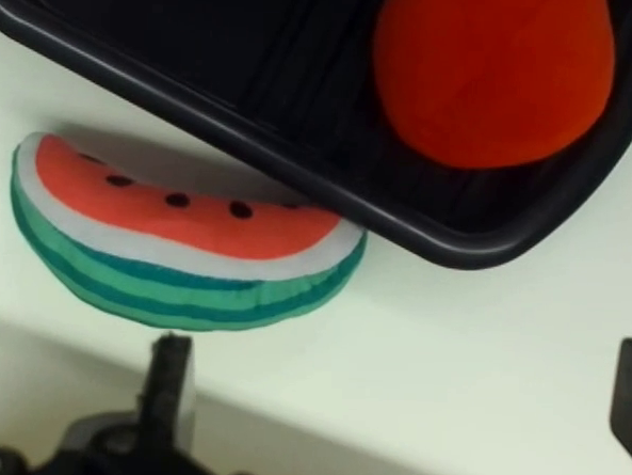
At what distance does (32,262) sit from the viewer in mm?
304

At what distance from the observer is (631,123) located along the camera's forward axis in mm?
294

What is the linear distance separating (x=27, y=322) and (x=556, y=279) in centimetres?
21.4

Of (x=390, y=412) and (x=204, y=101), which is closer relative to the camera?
(x=204, y=101)

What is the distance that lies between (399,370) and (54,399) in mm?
141

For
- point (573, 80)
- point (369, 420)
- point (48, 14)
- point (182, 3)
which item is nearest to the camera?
point (573, 80)

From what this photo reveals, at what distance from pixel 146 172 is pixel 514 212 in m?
0.141

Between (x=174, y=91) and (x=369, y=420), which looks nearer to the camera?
(x=174, y=91)

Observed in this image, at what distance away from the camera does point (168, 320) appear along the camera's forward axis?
266 millimetres

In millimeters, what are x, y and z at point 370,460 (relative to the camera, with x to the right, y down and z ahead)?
(22, 92, 323)

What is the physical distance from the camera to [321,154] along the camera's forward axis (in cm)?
30.8

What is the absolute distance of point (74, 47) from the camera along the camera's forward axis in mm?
274

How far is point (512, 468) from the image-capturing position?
32.9 centimetres

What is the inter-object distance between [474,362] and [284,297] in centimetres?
9.5

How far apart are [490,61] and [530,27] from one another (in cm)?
1.5

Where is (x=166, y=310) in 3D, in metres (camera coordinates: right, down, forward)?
(-0.051, 0.025, 0.262)

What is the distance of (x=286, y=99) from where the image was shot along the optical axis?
306 mm

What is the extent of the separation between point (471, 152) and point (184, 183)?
0.112 metres

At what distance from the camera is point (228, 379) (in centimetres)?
31.5

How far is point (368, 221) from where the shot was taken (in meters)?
0.291

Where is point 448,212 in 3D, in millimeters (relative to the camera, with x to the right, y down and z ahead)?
(51, -9, 313)

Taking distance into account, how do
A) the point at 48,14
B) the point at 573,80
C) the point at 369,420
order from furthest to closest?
the point at 369,420 > the point at 48,14 > the point at 573,80

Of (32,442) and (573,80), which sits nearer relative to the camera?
(573,80)
